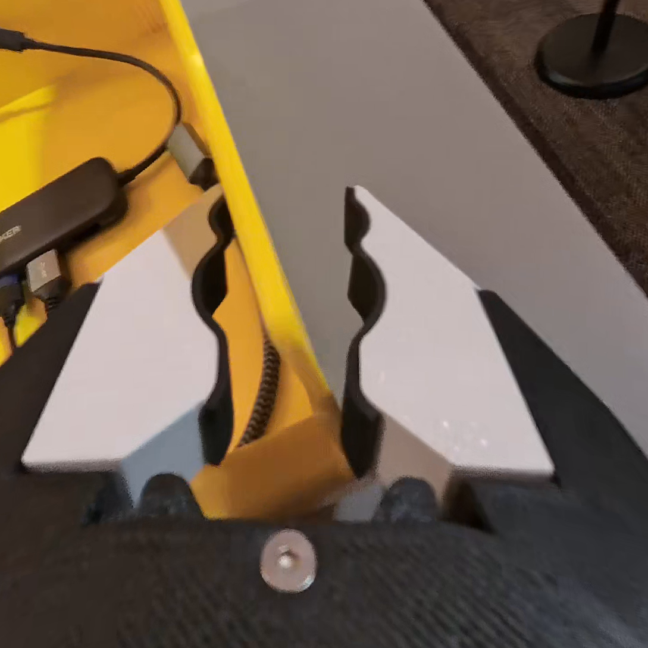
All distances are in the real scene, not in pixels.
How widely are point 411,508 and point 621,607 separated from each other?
0.022 meters

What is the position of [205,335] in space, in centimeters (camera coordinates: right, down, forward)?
(-2.0, 0.1, 8.3)

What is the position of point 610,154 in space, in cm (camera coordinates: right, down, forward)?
(56.6, -34.8, 94.3)

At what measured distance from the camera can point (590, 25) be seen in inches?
39.58

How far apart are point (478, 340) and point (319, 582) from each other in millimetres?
47

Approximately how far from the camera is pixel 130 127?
23.9cm

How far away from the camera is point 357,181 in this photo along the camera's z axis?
7.75 inches

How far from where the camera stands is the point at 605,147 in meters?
0.951

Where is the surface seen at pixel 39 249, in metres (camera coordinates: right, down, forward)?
(-0.130, -0.035, 0.207)

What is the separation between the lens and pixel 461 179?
0.187m

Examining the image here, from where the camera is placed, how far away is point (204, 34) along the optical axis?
10.01 inches

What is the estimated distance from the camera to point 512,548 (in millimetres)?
58

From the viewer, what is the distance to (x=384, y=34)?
222mm

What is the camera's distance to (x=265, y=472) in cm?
12.7
